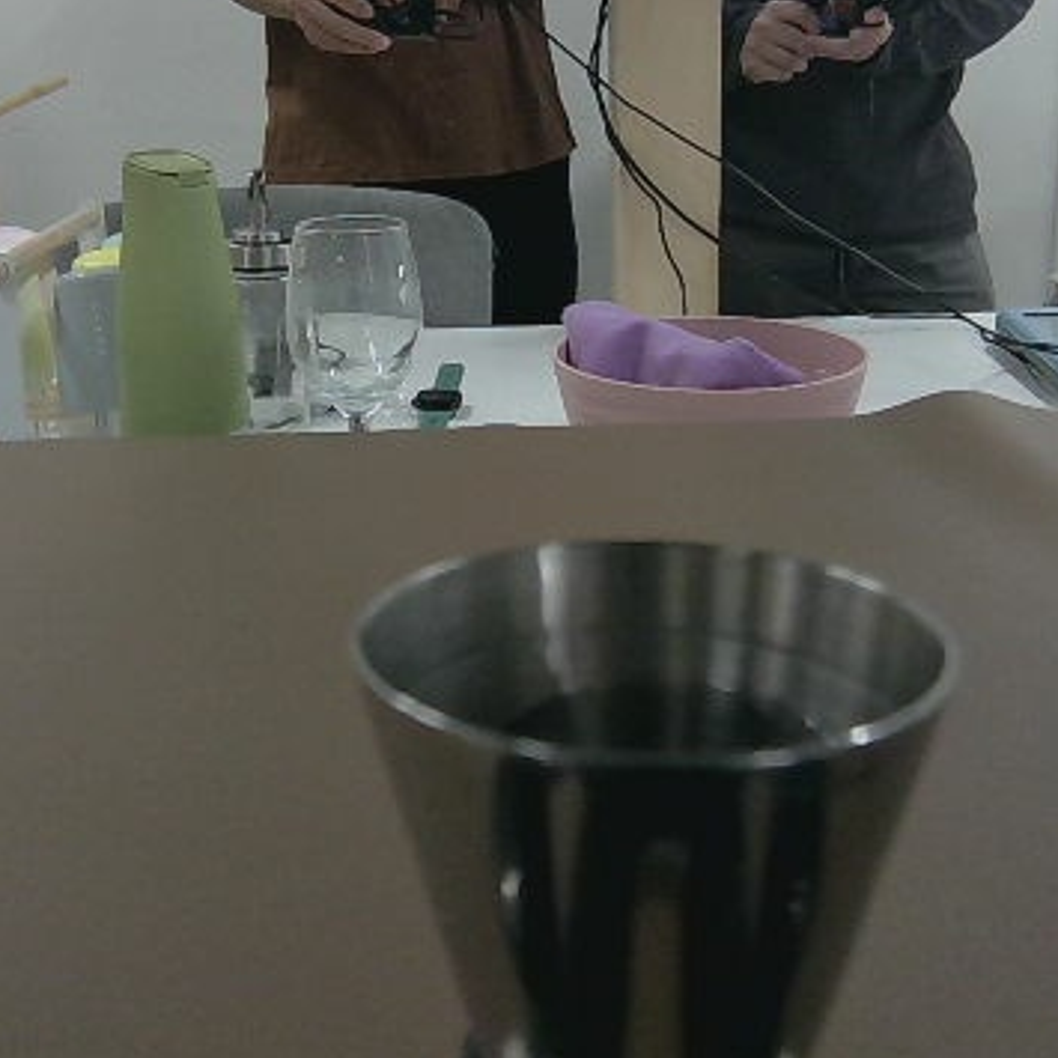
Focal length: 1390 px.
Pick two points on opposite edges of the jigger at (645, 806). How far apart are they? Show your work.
Actual size ≈ 6.9 cm
Opposite edges: (400, 806), (901, 806)
Size in pixels = 901 - 400 = 501 px
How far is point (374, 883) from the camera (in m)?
0.335
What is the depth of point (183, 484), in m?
0.620
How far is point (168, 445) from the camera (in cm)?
67.4
